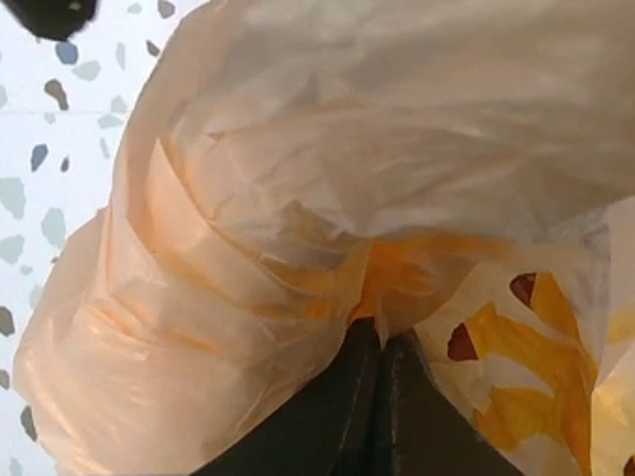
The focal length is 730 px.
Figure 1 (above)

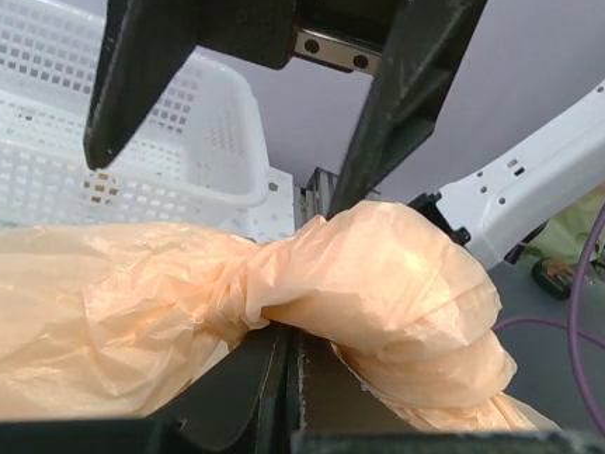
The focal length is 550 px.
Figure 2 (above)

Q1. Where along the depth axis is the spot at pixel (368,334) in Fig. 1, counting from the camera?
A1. 0.129 m

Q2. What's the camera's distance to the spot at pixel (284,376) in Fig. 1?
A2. 0.111 m

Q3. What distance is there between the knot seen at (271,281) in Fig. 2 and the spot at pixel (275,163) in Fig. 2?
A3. 0.645 m

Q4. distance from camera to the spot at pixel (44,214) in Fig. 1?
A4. 0.407 m

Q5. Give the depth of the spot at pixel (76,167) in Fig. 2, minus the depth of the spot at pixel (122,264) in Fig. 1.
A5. 0.275 m

